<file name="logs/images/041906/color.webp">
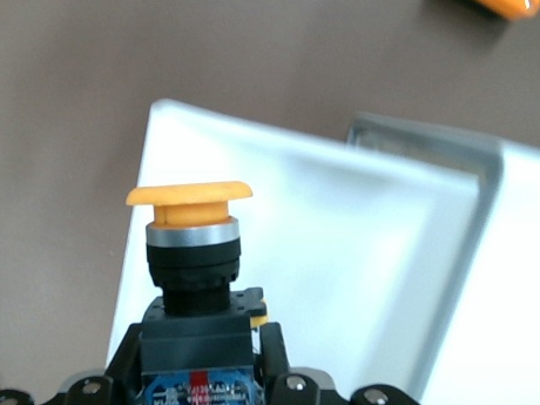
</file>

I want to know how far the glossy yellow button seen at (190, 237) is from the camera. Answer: About 134 mm.
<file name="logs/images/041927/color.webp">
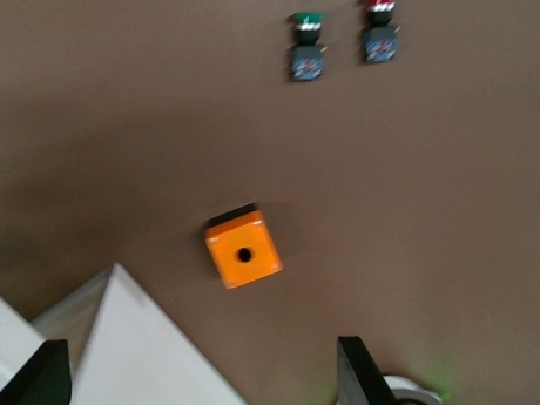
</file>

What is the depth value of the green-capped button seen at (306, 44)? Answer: About 546 mm.
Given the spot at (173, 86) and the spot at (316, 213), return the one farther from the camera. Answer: The spot at (316, 213).
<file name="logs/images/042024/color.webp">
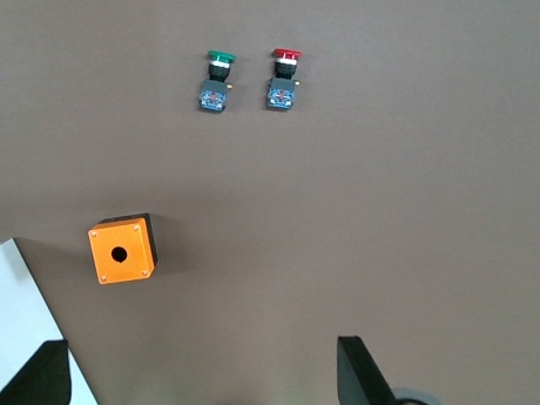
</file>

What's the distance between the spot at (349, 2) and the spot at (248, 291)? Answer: About 436 mm.
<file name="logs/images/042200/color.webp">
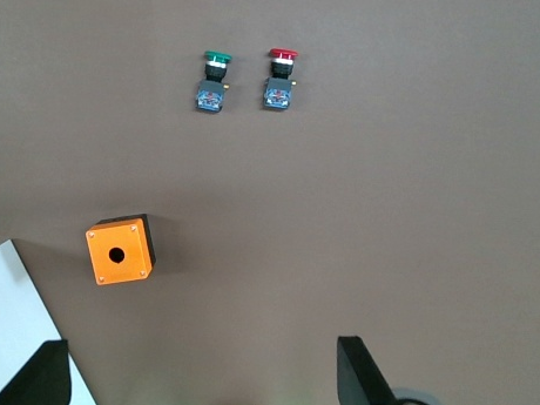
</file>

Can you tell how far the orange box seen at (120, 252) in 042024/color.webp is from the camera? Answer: About 612 mm.
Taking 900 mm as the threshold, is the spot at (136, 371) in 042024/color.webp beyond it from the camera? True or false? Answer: False.
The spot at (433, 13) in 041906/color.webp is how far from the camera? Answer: About 429 mm.
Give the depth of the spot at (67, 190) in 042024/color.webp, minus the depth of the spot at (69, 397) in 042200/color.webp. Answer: 495 mm.
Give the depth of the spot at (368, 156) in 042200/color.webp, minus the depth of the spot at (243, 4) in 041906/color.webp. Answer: 232 mm.
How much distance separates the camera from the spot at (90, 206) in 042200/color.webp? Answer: About 650 mm.
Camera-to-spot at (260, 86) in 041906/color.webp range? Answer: About 447 mm.
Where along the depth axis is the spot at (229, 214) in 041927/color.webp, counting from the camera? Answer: About 623 mm.
